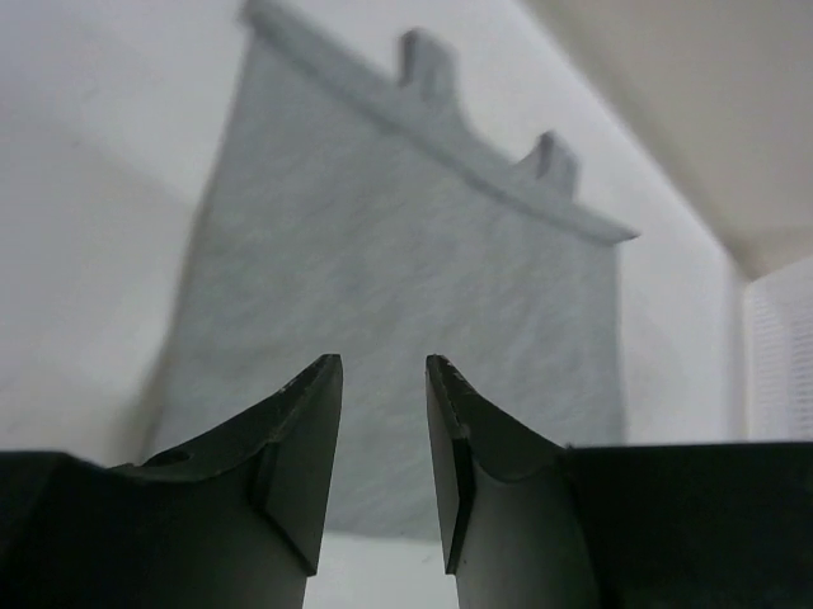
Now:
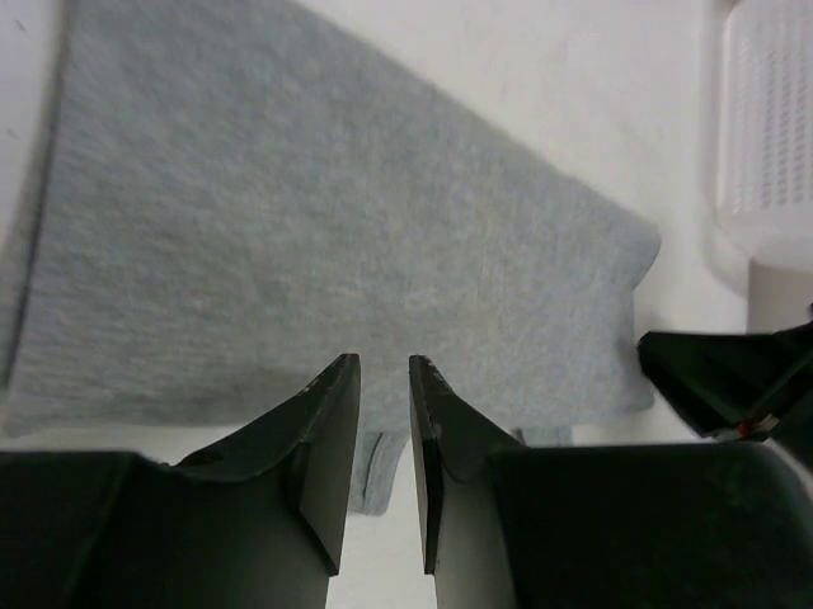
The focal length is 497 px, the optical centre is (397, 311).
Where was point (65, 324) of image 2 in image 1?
hidden
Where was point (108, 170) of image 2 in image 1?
hidden
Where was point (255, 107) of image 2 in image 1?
[384, 362]
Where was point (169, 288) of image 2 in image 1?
hidden
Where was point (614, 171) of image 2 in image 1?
[641, 413]
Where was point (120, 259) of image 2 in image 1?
hidden
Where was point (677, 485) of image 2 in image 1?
on the gripper
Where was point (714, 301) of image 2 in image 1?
hidden
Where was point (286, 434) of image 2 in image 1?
on the gripper
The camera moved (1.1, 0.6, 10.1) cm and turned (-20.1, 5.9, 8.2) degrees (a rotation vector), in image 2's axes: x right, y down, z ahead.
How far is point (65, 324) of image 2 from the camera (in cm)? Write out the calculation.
Same point in image 1: hidden, so can't triangulate
Estimated depth ≈ 14.0 cm
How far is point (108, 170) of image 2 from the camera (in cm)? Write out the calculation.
Same point in image 1: hidden, so can't triangulate
Estimated depth ≈ 14.7 cm
